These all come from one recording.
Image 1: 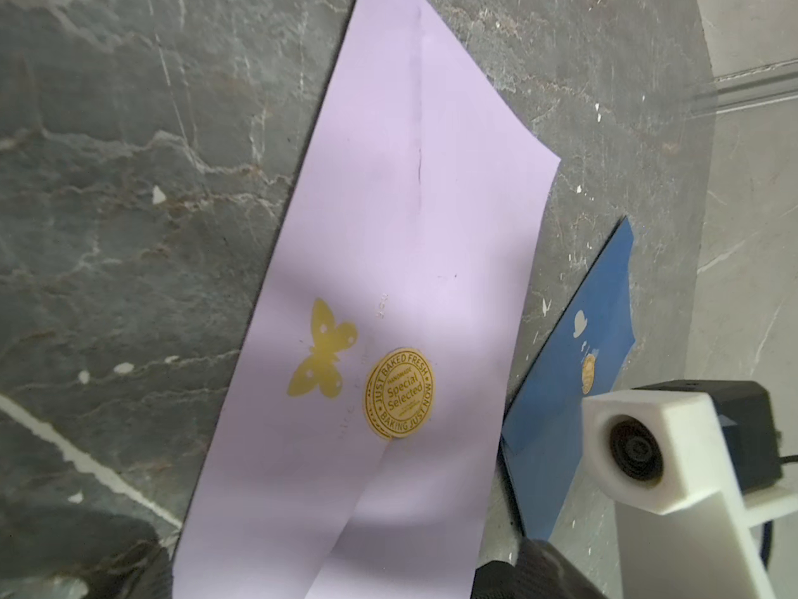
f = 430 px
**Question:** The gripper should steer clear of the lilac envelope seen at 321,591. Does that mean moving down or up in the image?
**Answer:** Up

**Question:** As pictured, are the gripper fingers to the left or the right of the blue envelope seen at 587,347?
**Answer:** Left

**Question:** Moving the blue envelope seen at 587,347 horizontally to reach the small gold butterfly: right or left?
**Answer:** Left

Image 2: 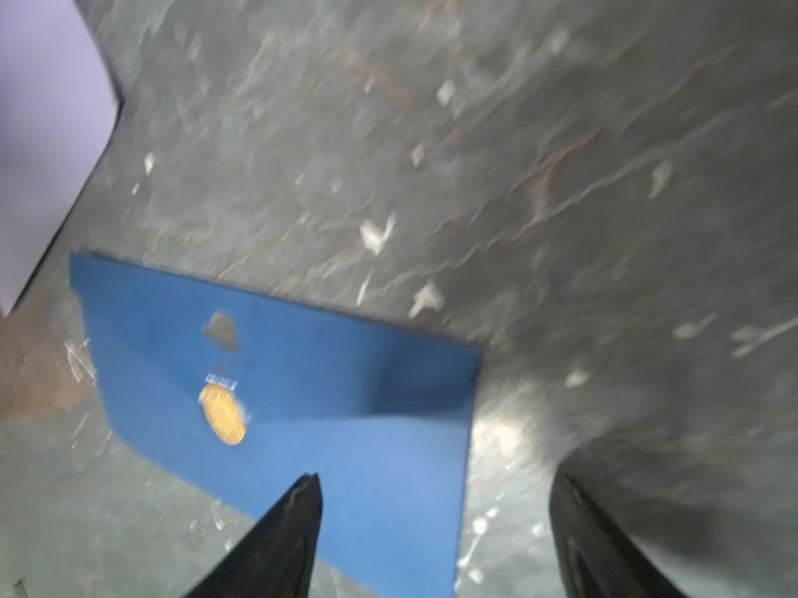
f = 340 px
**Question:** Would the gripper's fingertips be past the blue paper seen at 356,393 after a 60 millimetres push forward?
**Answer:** Yes

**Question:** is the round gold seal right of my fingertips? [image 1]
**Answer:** Yes

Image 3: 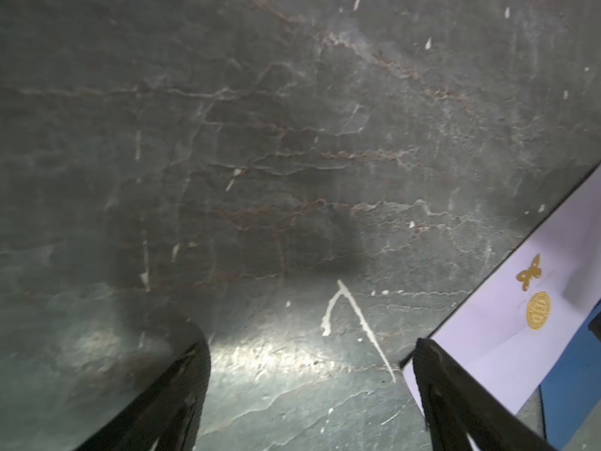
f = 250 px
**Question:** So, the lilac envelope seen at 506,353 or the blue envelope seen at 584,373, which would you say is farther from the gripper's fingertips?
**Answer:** The blue envelope

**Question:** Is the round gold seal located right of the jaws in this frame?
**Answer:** Yes

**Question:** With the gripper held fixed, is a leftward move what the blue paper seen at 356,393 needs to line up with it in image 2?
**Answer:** No

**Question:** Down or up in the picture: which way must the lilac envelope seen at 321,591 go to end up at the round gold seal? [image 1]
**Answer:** Up

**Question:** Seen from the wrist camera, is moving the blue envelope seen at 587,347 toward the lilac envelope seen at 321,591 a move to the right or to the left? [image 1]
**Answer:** Left

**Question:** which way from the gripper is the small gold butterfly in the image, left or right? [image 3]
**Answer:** Right

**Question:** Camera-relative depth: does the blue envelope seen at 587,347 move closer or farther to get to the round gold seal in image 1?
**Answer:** Closer

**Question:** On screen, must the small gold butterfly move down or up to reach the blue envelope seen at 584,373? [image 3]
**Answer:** Down

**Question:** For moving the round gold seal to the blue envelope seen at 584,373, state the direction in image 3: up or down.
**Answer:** Down

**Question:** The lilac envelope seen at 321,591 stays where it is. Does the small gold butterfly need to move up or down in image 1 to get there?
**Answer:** Down

